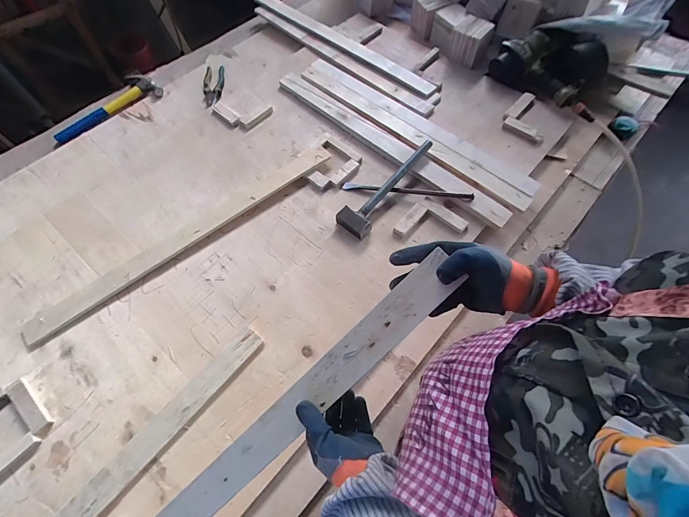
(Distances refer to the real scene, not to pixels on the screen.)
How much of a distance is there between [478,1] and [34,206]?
4.470 ft

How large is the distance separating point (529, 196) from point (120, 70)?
2.423 m

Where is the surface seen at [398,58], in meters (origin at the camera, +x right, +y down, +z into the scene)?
(0.170, -0.631, 1.057)

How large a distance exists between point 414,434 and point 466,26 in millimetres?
1216

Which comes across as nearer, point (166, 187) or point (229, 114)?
point (166, 187)

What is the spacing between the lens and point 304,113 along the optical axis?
3.132 feet

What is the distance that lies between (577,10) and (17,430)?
1.868 m

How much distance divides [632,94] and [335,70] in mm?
907

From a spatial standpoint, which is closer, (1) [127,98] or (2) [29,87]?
(1) [127,98]

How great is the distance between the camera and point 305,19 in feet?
3.524

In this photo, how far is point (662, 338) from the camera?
190 mm

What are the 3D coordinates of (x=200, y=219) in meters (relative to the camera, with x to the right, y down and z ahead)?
(-0.338, -0.093, 0.786)

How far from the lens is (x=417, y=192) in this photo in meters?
0.807

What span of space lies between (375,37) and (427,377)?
1110 millimetres

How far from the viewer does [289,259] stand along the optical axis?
29.68 inches

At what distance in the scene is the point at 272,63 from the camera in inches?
41.81

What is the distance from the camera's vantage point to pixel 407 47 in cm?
108.3

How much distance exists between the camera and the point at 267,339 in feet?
2.209

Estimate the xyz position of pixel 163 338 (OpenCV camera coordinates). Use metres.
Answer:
(-0.365, 0.162, 0.674)

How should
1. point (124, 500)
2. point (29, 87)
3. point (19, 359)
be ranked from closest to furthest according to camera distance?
point (124, 500) → point (19, 359) → point (29, 87)

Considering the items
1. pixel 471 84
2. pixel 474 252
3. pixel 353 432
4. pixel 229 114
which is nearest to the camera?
pixel 474 252

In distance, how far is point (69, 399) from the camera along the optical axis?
2.029ft
